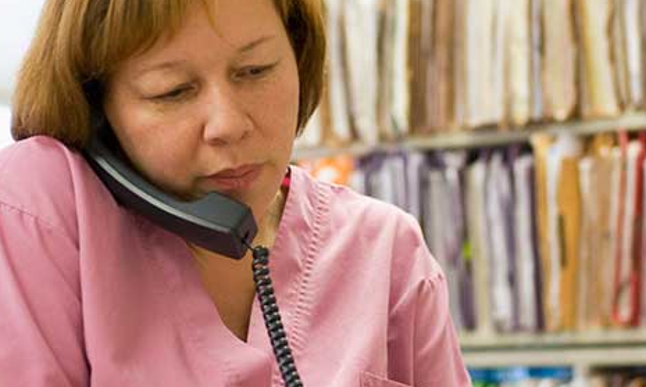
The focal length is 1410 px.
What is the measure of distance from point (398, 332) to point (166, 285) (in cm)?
30

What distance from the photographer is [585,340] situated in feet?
9.36

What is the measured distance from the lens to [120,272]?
1318 millimetres

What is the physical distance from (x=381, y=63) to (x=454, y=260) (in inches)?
18.4

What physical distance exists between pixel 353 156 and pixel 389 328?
1641 millimetres

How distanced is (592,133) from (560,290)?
0.34m

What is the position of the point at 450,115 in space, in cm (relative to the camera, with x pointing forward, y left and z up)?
(303, -28, 17)

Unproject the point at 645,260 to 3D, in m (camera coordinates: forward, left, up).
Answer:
(2.79, -0.64, -0.13)

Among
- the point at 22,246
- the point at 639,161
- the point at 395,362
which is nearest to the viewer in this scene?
the point at 22,246

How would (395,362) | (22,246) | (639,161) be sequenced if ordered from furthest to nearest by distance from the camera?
(639,161) → (395,362) → (22,246)

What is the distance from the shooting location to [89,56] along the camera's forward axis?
1346mm

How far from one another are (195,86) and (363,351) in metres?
0.32

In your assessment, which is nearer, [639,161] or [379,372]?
[379,372]

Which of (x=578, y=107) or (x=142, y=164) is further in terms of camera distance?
(x=578, y=107)

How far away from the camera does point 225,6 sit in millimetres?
1355

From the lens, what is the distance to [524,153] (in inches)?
118

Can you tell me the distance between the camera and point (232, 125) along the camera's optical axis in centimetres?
133

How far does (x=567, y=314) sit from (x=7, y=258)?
1796 mm

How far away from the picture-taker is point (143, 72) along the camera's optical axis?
1.34 metres

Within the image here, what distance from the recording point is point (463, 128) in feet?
9.94

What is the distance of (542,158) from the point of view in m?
2.90

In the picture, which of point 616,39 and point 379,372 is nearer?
point 379,372

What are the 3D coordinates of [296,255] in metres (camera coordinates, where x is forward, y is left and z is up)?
(1.50, 0.03, -0.07)
